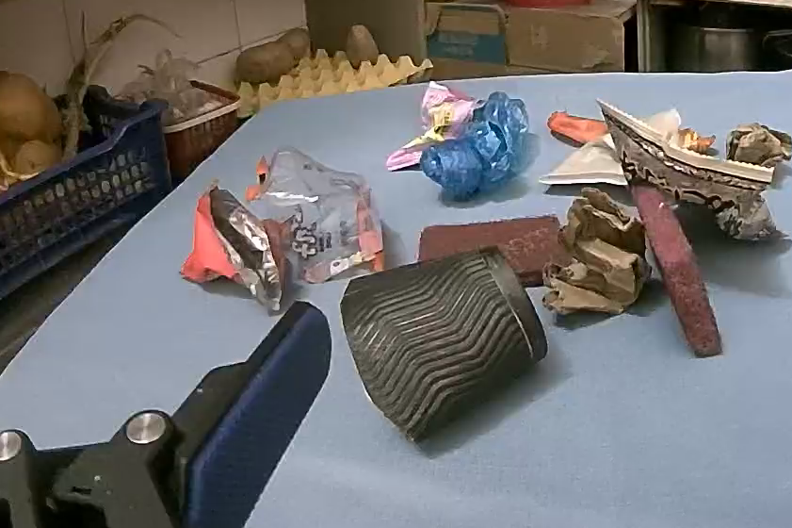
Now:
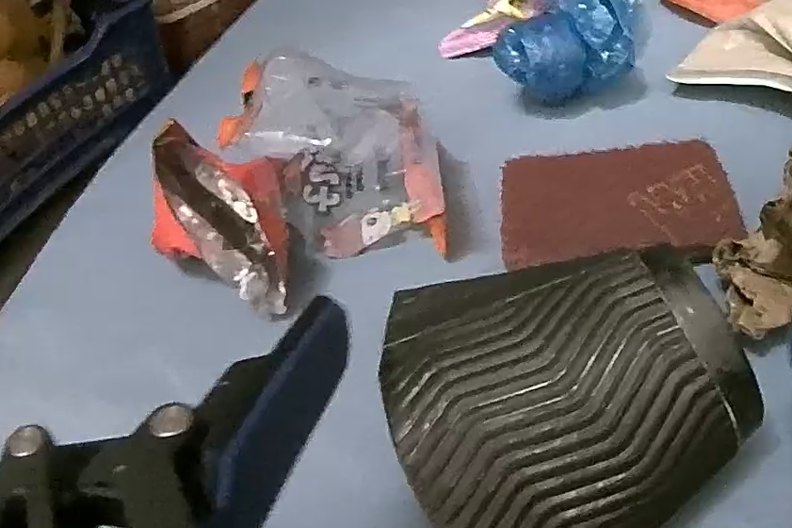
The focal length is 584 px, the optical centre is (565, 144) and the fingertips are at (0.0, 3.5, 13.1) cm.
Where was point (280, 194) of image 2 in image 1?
[280, 240]
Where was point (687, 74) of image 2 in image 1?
[555, 178]
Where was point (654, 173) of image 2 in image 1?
[515, 233]
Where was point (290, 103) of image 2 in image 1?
[290, 183]
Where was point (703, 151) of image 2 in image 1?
[550, 221]
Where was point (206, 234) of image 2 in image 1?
[233, 257]
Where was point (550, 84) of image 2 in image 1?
[456, 184]
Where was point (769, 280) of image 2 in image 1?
[579, 288]
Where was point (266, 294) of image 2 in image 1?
[269, 296]
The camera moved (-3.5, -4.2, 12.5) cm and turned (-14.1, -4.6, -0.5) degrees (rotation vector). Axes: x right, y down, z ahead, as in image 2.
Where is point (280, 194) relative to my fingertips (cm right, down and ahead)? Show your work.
Match in image 1: (280, 240)
Lens distortion: too large to triangulate
Depth by eye ≈ 18.5 cm
Right of the camera ≈ -9.9 cm
Down from the camera ≈ 1.8 cm
From the fingertips = (right, down, depth) - fingertips = (-9.9, 1.8, 18.5) - (0.0, 3.5, 13.1) = (-9.9, -1.7, 5.4) cm
If I closed now, would that point be between the fingertips? no
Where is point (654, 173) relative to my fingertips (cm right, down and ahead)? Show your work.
Match in image 1: (515, 233)
Lens distortion: small
Corrected for the turn = (515, 233) rotated by (14.1, 4.6, 0.5) degrees = (562, 88)
Shift in x = 562 - 654 = -92 px
Pixels from centre = 562 - 565 = -3 px
Depth = (focal length × move right - pixels from centre × move ahead) / shift = (584 × (-3.5) - (-3) × 12.5) / (-92) = (-2044 - (-37.5)) / (-92) = -2006.5 / (-92) = 21.8 cm
Right of the camera = (x - centre x) × depth / focal length = (654 - 565) × 21.8 / 584 = 3.3 cm
Down from the camera = (y - centre y) × depth / focal length = (173 - 144) × 21.8 / 584 = 1.1 cm
From the fingertips = (right, down, depth) - fingertips = (3.3, 1.1, 21.8) - (0.0, 3.5, 13.1) = (3.3, -2.4, 8.7) cm
If I closed now, would that point be between the fingertips? no
